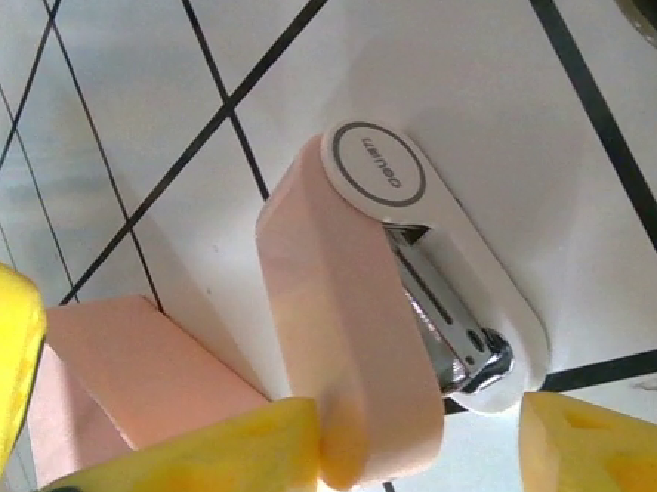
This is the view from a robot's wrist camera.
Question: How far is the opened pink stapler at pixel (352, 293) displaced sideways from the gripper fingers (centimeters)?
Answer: left: 1.1 cm

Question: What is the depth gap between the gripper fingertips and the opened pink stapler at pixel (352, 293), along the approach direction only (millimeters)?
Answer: 12 mm

